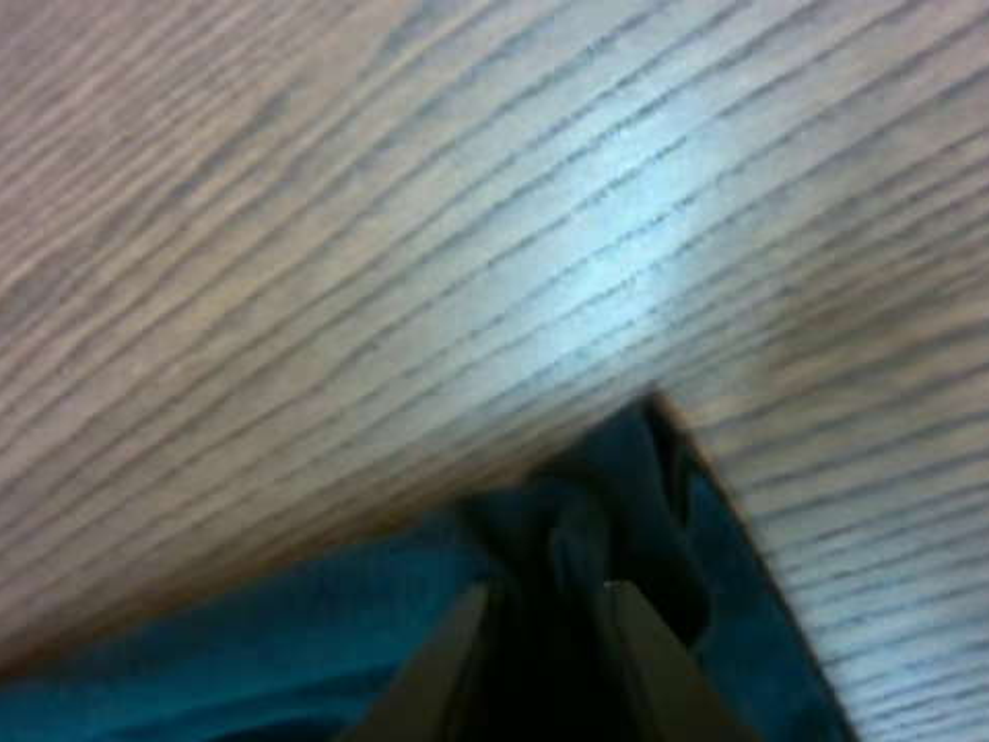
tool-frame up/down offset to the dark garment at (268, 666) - 9.1 cm down
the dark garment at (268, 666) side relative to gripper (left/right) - Left
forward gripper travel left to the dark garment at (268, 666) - 7.0 cm
